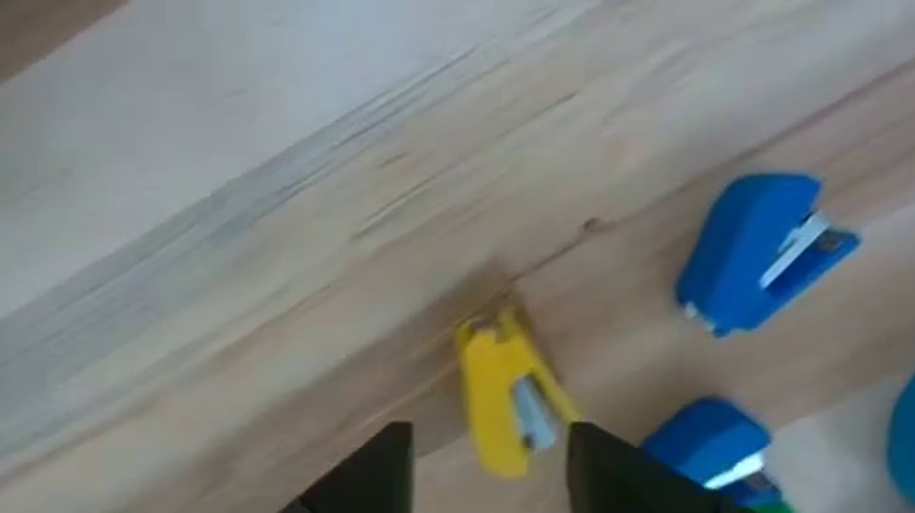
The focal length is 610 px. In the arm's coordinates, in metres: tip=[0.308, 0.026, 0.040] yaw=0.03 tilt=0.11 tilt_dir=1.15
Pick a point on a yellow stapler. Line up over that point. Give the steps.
Yellow stapler: pixel (516, 398)
Spot straight below the gripper: (474, 384)
Error right in the image: about 0.011 m
Error up in the image: about -0.004 m
Image right, in the arm's axes = (cos(yaw), sin(yaw)) = (cos(0.03), sin(0.03)) = (1.000, 0.030)
Image up, in the arm's axes = (-sin(yaw), cos(yaw)) = (-0.030, 1.000)
Move = error right * image right + error up * image up = 0.011 * (1.000, 0.030) + (-0.004) * (-0.030, 1.000) = (0.011, -0.004) m
New position = tip + move = (0.308, 0.026) + (0.011, -0.004) = (0.319, 0.022) m
Length of the move = sqrt(0.011^2 + (-0.004)^2) = 0.012 m
Lined up already (within 0.02 m)? 0.012 < 0.02, so yes
